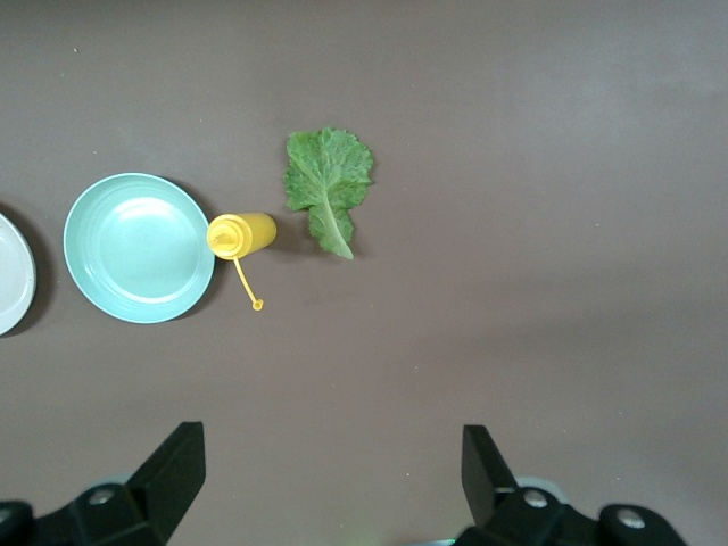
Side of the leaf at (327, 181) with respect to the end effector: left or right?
Confirmed: left.
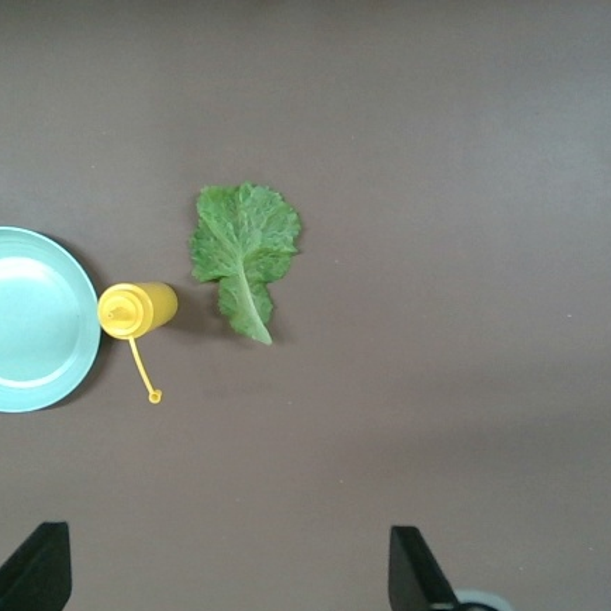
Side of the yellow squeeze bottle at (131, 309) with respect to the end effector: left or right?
Confirmed: left.
